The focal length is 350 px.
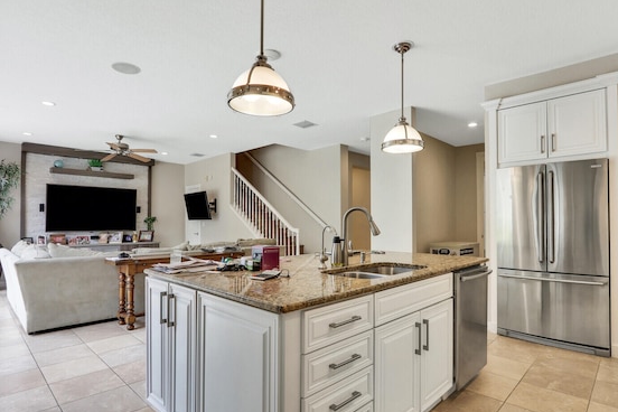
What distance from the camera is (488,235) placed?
13.3ft

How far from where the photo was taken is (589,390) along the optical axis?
101 inches

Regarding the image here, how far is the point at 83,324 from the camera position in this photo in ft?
13.5

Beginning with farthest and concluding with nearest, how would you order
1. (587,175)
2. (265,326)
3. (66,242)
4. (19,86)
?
(66,242) > (19,86) > (587,175) > (265,326)

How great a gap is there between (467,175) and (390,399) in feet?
19.9

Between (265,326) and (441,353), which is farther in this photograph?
(441,353)

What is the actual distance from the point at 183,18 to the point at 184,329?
2.23 metres

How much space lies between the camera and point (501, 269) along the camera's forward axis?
378cm

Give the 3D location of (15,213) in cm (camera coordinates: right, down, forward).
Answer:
(-574, 14, 683)

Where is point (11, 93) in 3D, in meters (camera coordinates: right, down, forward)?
(-3.53, -1.34, 4.17)

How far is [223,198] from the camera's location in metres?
8.08

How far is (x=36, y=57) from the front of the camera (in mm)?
3242

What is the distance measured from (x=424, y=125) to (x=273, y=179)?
3982mm

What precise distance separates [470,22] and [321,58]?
127 cm

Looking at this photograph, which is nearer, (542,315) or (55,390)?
(55,390)

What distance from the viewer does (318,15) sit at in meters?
2.62

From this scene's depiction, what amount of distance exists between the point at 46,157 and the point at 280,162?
16.1 ft

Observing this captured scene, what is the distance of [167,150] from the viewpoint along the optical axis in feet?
25.0

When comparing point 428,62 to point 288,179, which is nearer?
point 428,62

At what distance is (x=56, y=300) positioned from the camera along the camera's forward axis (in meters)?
3.89

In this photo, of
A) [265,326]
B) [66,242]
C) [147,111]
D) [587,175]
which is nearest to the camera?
[265,326]

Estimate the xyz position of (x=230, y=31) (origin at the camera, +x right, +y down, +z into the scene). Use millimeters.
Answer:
(-636, -1400, 2847)

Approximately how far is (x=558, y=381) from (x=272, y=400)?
251cm
